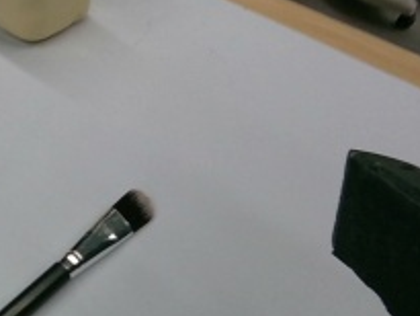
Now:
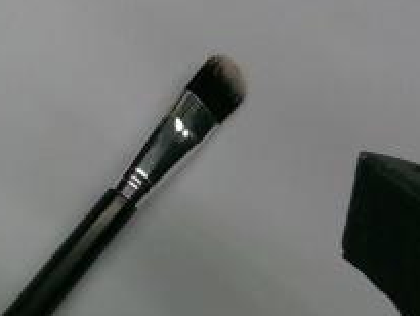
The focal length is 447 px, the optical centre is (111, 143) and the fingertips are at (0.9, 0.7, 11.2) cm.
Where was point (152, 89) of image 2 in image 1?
[89, 208]
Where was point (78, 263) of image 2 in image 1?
[25, 309]
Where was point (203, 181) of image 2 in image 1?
[123, 266]
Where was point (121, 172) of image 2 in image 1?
[64, 252]
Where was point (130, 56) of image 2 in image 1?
[78, 186]
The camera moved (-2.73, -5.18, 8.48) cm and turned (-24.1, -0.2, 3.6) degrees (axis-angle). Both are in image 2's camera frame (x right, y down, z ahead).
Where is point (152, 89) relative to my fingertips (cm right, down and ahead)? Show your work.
Same point in image 1: (89, 208)
Lens distortion: small
Without the rotation = (89, 208) rotated by (24.1, 0.2, -3.6) degrees = (88, 18)
Parallax in y = 18 - 89 = -71 px
Pixels from centre = 18 - 143 = -125 px
Depth = (focal length * move down - pixels from centre * move ahead) / parallax = (447 * (-5.18) - (-125) * 8.48) / (-71) = (-2315.46 - (-1060)) / (-71) = -1255.46 / (-71) = 17.7 cm
Right of the camera = (x - centre x) * depth / focal length = (152 - 111) * 17.7 / 447 = 1.6 cm
Down from the camera = (y - centre y) * depth / focal length = (89 - 143) * 17.7 / 447 = -2.1 cm
From the fingertips = (right, down, depth) - fingertips = (1.6, -2.1, 17.7) - (0.9, 0.7, 11.2) = (0.7, -2.8, 6.5) cm
Between the fingers? no
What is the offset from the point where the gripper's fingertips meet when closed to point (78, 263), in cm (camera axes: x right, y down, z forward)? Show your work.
Same point in image 1: (25, 309)
Lens distortion: small
Without the rotation = (25, 309) rotated by (24.1, 0.2, -3.6) degrees = (36, 119)
Parallax in y = 119 - 263 = -144 px
Pixels from centre = 119 - 143 = -24 px
Depth = (focal length * move down - pixels from centre * move ahead) / parallax = (447 * (-5.18) - (-24) * 8.48) / (-144) = (-2315.46 - (-203.52)) / (-144) = -2111.94 / (-144) = 14.7 cm
Right of the camera = (x - centre x) * depth / focal length = (78 - 111) * 14.7 / 447 = -1.1 cm
Down from the camera = (y - centre y) * depth / focal length = (263 - 143) * 14.7 / 447 = 3.9 cm
From the fingertips = (right, down, depth) - fingertips = (-1.1, 3.9, 14.7) - (0.9, 0.7, 11.2) = (-2.0, 3.2, 3.5) cm
Between the fingers? no
